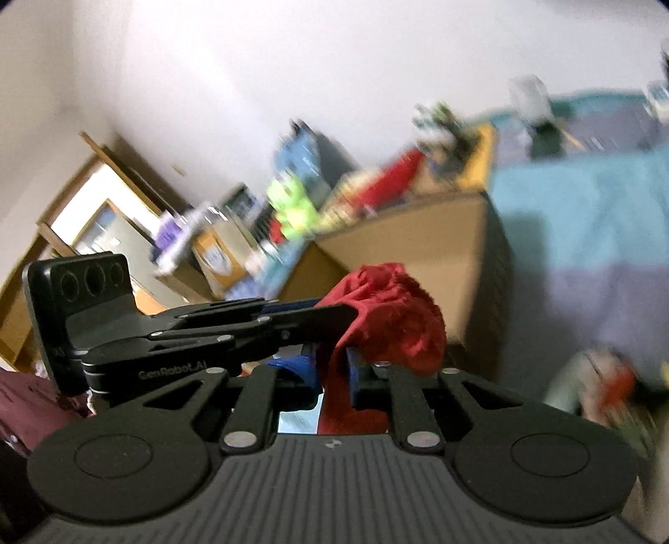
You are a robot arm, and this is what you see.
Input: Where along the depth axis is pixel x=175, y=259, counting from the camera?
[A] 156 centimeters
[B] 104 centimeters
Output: [B]
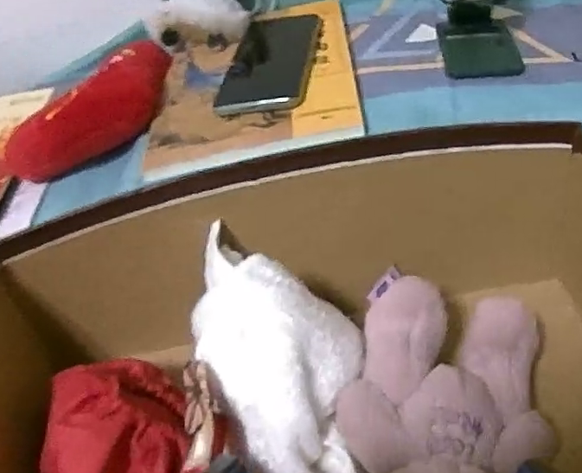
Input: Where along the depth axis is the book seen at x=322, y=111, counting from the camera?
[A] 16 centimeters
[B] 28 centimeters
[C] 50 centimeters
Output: [C]
